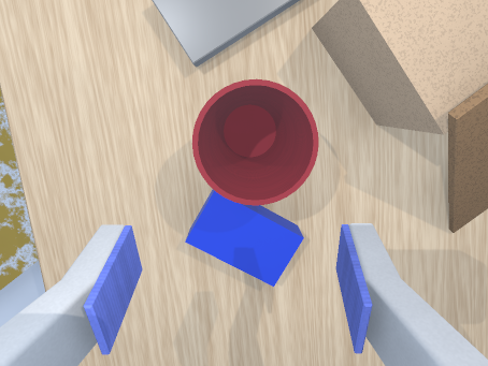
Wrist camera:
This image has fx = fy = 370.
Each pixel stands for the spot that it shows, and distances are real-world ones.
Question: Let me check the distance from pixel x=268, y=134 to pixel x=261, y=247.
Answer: 8.8cm

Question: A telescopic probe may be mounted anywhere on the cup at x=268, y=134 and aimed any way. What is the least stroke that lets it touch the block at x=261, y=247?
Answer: 2.2cm

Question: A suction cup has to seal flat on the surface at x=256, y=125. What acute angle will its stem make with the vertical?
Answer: 0°

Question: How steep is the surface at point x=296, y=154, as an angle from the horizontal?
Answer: 84°

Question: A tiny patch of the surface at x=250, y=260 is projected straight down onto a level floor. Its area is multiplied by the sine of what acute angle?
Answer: 90°

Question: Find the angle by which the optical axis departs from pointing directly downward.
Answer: 12°

